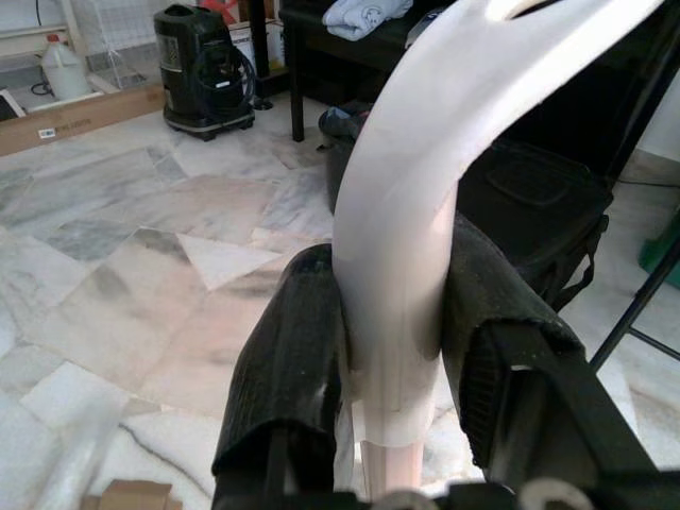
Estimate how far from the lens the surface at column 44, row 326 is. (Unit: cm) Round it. 92cm
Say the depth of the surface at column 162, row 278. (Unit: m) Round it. 1.03m
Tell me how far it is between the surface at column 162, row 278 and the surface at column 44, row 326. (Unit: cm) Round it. 26cm
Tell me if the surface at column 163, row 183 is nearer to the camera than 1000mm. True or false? False
